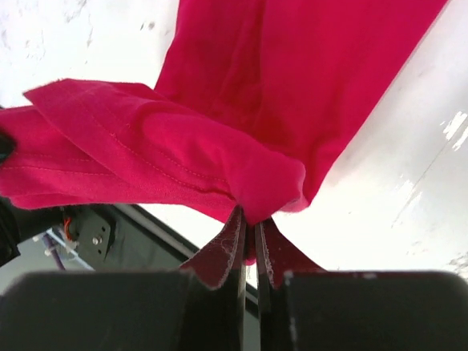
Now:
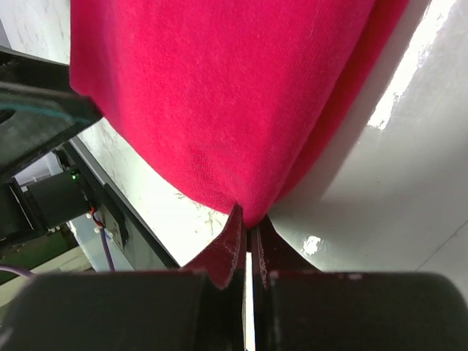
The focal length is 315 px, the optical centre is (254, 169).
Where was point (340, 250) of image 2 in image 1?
[383, 169]
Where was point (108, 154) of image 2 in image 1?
hidden
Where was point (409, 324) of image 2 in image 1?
on the gripper
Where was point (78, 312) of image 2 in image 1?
on the gripper
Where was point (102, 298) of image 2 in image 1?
on the gripper
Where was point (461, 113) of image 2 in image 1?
[454, 83]
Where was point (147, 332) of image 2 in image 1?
on the gripper
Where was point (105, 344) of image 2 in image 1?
on the gripper
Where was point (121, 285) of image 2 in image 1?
on the gripper
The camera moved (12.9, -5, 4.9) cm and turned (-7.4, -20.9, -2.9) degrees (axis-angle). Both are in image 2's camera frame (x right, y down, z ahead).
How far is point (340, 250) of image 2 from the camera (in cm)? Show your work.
Same point in image 1: (383, 169)
Lens distortion: small
Without the rotation = (383, 169) rotated by (7.4, 20.9, 2.9) degrees = (553, 134)
Parallax in x = 553 − 340 = 213 px
Pixels from centre = 553 − 254 = 299 px
Depth = (focal length × move right − pixels from centre × move ahead) / parallax = (315 × 12.9 − 299 × 4.9) / 213 = (4063.5 − 1465.1) / 213 = 2598.4 / 213 = 12.2 cm
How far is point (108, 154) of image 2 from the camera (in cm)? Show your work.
Same point in image 1: hidden, so can't triangulate
Depth by eye ≈ 31.4 cm
